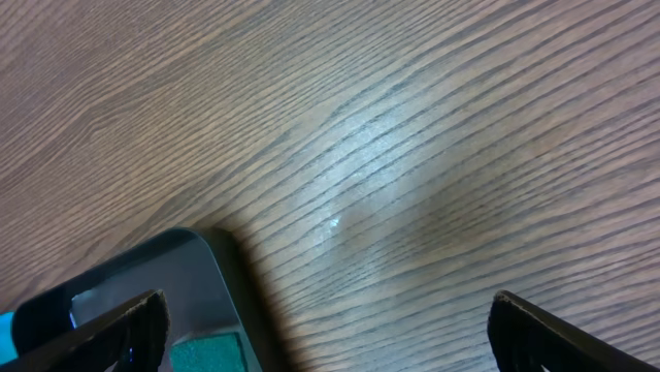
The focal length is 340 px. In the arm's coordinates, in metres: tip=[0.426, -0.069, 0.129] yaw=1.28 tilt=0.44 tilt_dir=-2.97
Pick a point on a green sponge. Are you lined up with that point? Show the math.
Green sponge: at (211, 352)
Where the gripper would land: (368, 228)
Offset right in the image ≈ -0.112 m
Offset up in the image ≈ -0.095 m
Image right, in the arm's axes = (cos(yaw), sin(yaw)) = (cos(1.28), sin(1.28)) = (0.287, 0.958)
Image up, in the arm's axes = (-sin(yaw), cos(yaw)) = (-0.958, 0.287)
Move = offset right × image right + offset up × image up = -0.112 × (0.287, 0.958) + (-0.095) × (-0.958, 0.287) = (0.059, -0.135) m
Goal = tip + move = (0.426, -0.069) + (0.059, -0.135) = (0.485, -0.204) m
Length of the move = √(0.059² + (-0.135)²) = 0.147 m
Lined up (within 0.02 m)? 0.147 ≥ 0.02, so no
